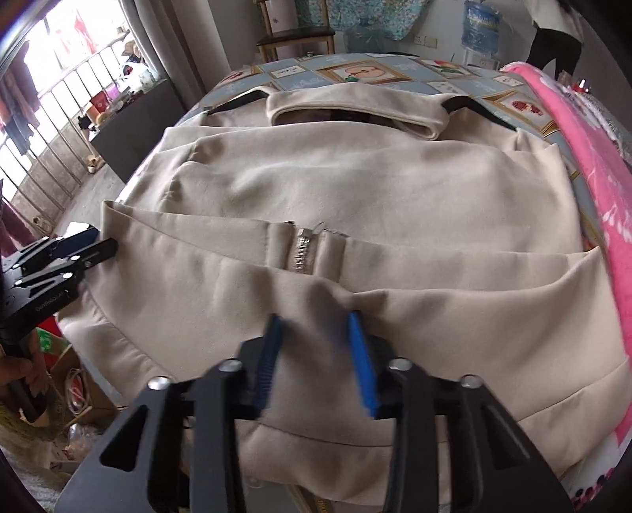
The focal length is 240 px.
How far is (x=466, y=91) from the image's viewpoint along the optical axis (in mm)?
272

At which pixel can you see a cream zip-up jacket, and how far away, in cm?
(355,189), 16.9 cm

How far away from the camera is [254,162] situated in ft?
0.670

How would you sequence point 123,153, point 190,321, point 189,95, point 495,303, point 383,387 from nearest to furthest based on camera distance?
point 383,387, point 495,303, point 190,321, point 123,153, point 189,95

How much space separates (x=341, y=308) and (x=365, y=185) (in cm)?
9.8

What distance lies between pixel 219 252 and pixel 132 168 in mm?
1472

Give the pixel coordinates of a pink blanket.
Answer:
[593, 176]

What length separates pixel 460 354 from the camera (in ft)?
0.329

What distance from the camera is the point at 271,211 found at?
173mm

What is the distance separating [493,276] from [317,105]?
0.682ft

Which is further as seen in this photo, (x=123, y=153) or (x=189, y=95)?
(x=189, y=95)

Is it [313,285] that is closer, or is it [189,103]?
[313,285]

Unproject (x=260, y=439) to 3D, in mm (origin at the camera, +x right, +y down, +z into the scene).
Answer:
(-27, 88, 95)

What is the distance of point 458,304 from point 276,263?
9.9 cm

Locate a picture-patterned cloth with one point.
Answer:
(355,75)

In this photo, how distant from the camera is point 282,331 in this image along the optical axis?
116mm

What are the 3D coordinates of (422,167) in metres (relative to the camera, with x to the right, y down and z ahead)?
(0.089, -0.076, 0.174)

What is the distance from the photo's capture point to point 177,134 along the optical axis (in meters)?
0.253

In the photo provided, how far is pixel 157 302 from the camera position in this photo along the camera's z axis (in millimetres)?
147

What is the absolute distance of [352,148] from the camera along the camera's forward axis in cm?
19.3
